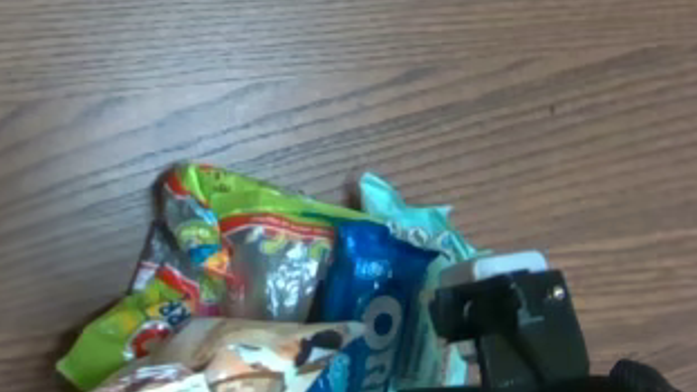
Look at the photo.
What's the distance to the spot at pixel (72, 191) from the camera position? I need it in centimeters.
38.0
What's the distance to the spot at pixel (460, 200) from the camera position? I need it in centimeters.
46.1
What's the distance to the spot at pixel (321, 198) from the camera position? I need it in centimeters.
43.0
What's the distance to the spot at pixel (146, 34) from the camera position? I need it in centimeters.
39.4
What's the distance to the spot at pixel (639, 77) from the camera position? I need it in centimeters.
50.7
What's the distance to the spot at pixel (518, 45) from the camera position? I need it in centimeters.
47.6
